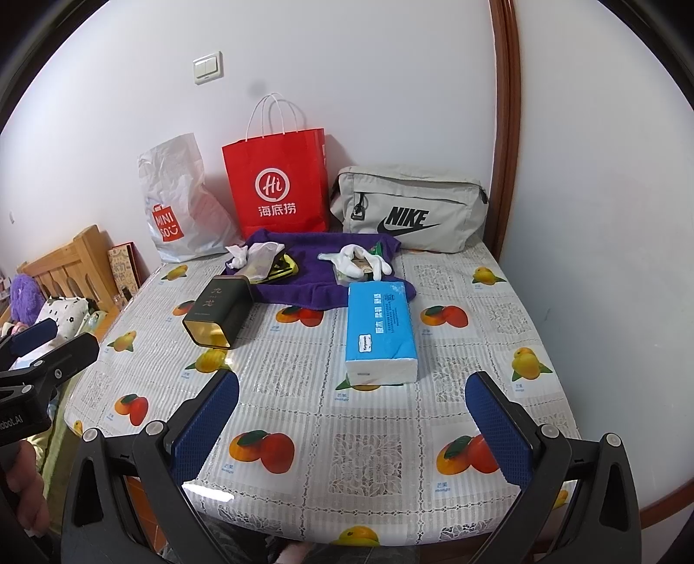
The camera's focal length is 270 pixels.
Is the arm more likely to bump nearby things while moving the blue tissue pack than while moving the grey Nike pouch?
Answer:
No.
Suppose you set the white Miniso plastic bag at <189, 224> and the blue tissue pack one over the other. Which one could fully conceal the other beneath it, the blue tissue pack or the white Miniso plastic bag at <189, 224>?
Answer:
The white Miniso plastic bag.
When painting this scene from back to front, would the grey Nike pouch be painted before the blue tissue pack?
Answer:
Yes.
